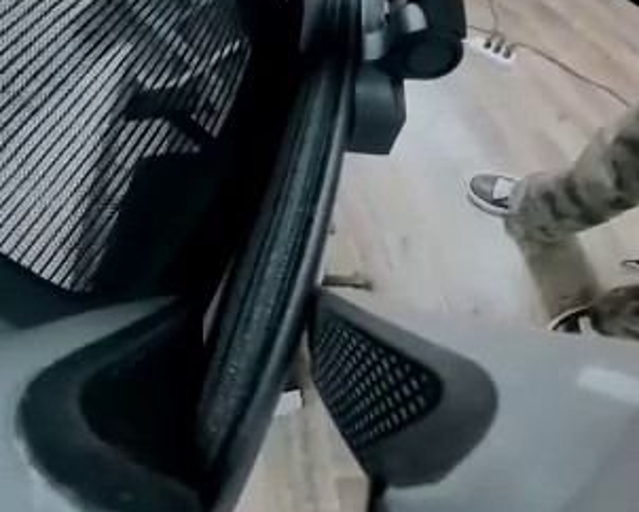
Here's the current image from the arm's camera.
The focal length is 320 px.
1. Estimate the camera's range to the point at column 498, row 26.
98.5 cm
2. Compare the depth of the point at column 337, row 244 and the point at column 538, row 284. Which is farther?
the point at column 337, row 244
3. So how far away from us is the point at column 447, row 117 in this picture?
100.9 cm
